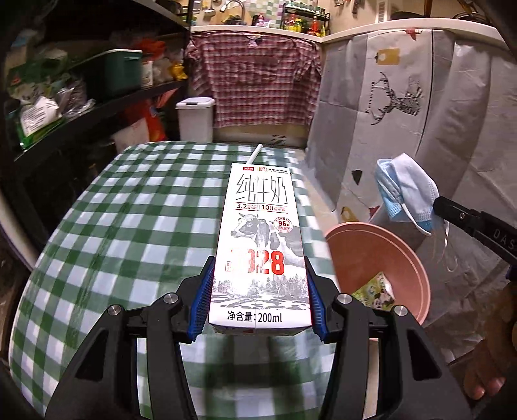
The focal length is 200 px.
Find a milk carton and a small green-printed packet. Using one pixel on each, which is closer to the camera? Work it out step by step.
Milk carton: at (259, 292), depth ≈ 8.6 cm
Small green-printed packet: at (375, 295), depth ≈ 36.1 cm
Compare the depths: 8.6 < 36.1
Closer to the camera: milk carton
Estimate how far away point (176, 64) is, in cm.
87.0
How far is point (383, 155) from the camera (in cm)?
50.7
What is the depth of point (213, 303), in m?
0.080
